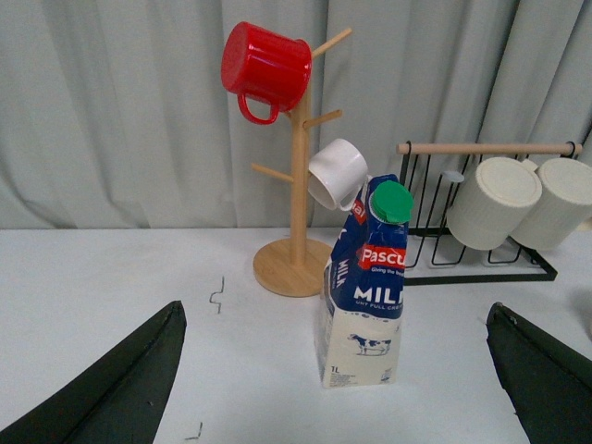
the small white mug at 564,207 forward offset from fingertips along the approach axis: 0.301 m.
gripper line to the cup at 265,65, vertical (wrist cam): 0.029 m up.
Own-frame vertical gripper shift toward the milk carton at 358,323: Down.
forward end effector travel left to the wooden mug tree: 0.346 m.
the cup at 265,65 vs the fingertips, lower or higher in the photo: Higher.
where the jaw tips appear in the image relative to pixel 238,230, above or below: Below.
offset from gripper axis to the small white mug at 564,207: 0.303 m right, 0.122 m down.
